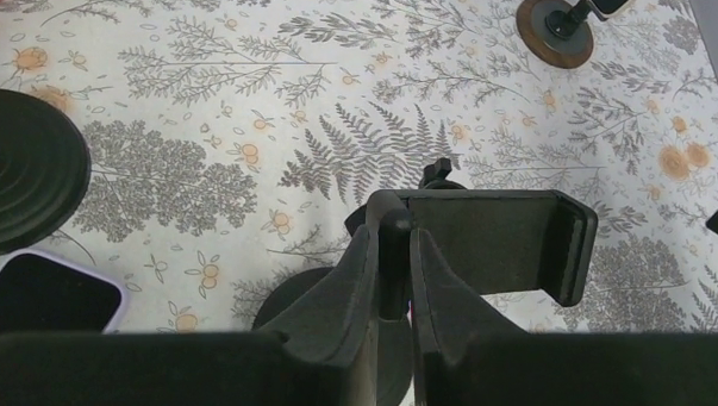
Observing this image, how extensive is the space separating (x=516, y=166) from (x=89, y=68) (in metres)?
0.35

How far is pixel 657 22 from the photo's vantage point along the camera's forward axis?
58.5 centimetres

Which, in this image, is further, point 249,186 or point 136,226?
point 249,186

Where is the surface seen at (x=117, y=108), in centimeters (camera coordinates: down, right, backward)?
(-6.9, -17.5, -38.5)

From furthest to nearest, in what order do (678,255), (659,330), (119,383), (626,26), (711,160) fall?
(626,26) > (711,160) > (678,255) > (659,330) > (119,383)

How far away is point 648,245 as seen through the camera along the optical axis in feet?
1.53

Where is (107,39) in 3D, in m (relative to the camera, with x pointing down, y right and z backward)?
(-0.125, -0.191, -0.401)

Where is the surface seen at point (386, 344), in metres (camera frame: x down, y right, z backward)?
(0.099, 0.020, -0.362)

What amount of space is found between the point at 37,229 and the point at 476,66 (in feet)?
1.25

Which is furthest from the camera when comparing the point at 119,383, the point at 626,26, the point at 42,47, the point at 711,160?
the point at 626,26

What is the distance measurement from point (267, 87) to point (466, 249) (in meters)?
0.30

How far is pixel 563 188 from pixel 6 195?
0.43 m

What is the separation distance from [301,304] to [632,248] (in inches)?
17.93

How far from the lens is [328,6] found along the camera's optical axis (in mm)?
464

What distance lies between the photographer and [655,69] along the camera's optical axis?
0.56 metres

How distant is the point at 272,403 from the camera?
4.3cm

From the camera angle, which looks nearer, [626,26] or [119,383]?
[119,383]

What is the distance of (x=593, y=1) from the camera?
0.46 m

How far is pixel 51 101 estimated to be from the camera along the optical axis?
0.38m

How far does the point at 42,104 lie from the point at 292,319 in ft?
1.15

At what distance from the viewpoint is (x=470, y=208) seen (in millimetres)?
163

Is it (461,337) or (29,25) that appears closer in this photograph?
(461,337)

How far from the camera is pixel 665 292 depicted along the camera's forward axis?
454 millimetres
